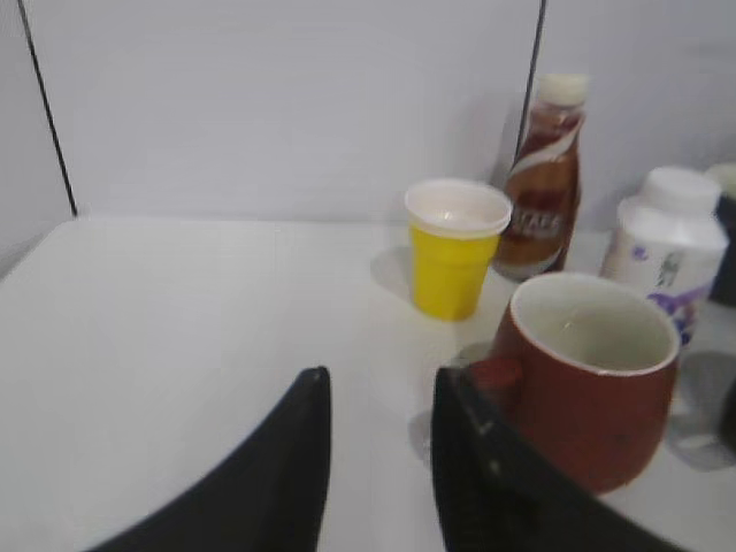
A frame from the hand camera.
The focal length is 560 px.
* **end effector to the handle seen at x=497, y=376 axial:** 0.127 m
* **the handle seen at x=497, y=376 horizontal side vs hand:** right
